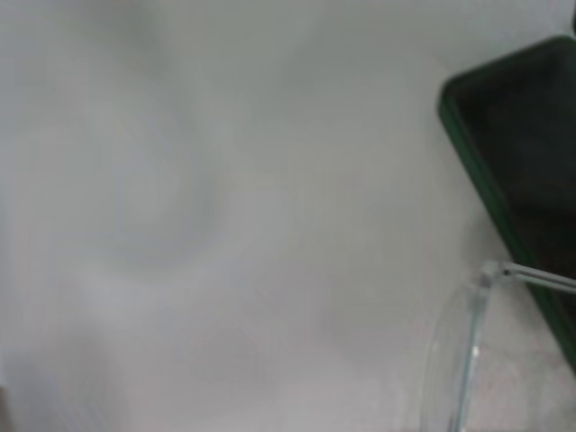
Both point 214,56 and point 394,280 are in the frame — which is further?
point 214,56

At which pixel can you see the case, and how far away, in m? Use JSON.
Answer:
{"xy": [531, 172], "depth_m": 0.232}

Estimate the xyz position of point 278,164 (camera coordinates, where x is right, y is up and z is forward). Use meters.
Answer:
(-0.004, 0.025, 0.262)

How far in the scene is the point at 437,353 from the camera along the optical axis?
23.1 cm

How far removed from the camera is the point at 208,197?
0.26m

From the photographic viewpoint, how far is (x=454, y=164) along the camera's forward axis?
250mm

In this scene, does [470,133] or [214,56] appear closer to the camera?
[470,133]

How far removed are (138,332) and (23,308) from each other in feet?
0.19

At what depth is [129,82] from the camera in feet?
0.94

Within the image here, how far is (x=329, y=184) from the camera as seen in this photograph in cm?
25.6

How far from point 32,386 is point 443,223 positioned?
0.653 ft

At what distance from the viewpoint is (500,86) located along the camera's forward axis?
0.24 m

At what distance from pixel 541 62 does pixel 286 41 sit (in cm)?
12.0

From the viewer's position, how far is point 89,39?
0.969ft

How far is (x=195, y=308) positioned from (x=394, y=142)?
0.396 ft

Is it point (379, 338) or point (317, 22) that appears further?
point (317, 22)

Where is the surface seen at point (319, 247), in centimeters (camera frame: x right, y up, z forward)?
(1.4, -1.4, 24.9)

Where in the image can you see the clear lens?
[458, 361]

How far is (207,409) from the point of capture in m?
0.24
